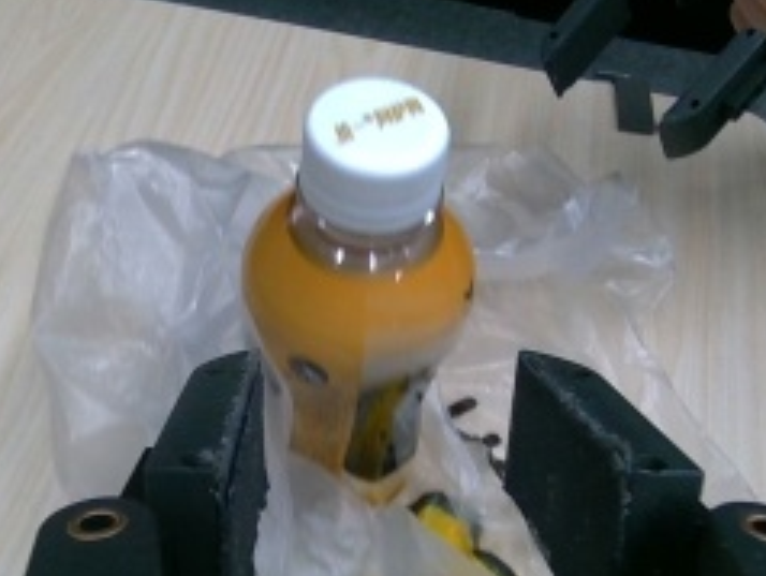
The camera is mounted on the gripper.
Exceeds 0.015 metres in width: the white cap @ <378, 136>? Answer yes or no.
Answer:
Yes.
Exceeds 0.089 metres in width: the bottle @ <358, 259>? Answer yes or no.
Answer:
No.
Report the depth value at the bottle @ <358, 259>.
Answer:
0.153 metres from the camera.
